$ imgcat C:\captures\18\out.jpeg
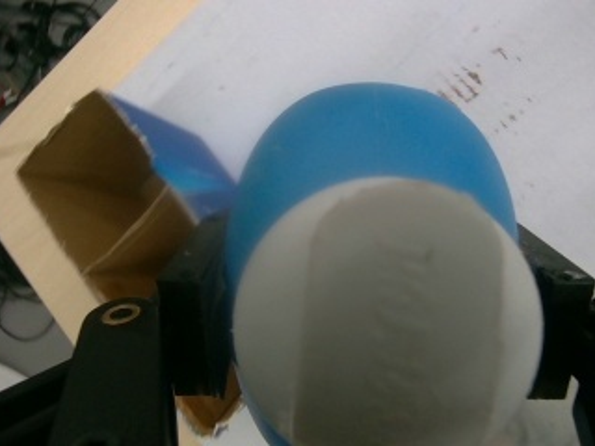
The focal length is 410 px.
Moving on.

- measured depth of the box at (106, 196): 41 cm.
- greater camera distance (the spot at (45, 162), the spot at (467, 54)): The spot at (467, 54).
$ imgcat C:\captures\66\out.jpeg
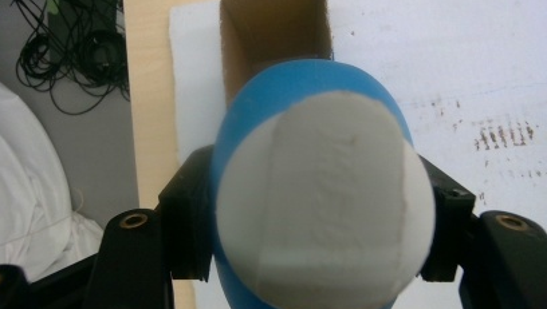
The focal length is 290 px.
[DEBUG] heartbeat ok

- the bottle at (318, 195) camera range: 6 cm.
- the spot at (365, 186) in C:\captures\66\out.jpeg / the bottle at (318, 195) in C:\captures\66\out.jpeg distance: 1 cm.
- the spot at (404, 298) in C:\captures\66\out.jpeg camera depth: 38 cm.
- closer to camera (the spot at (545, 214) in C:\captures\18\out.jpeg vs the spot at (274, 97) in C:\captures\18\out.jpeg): The spot at (545, 214) in C:\captures\18\out.jpeg.
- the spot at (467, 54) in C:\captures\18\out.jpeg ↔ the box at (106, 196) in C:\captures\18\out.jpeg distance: 38 cm.
